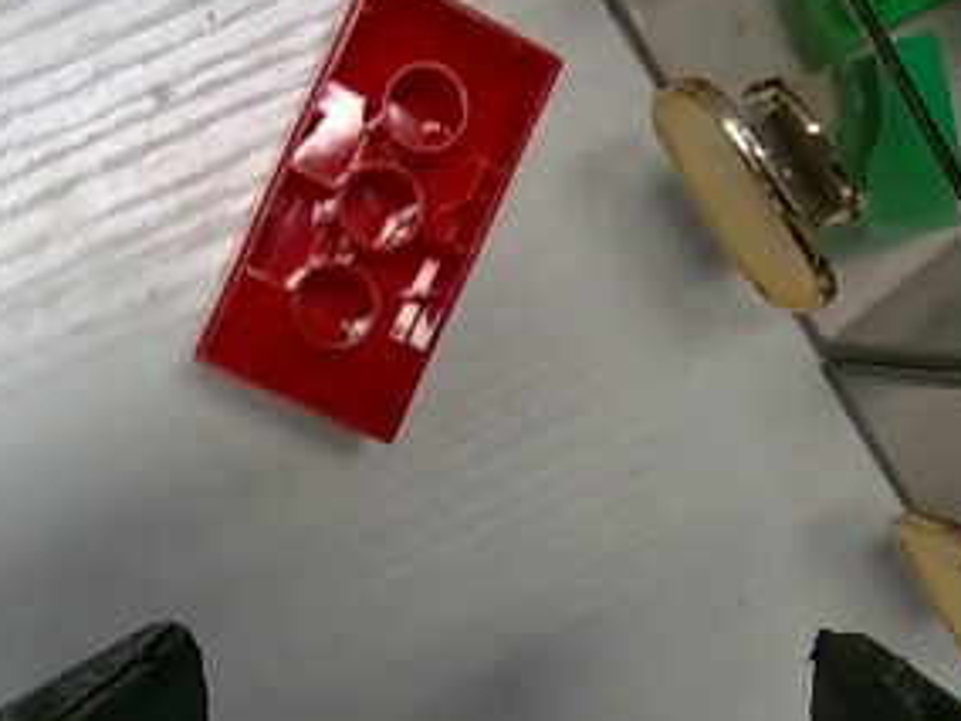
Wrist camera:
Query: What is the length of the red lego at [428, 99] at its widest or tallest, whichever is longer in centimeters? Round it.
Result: 6
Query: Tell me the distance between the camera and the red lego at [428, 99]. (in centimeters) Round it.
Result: 20
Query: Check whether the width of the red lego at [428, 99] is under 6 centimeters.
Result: yes
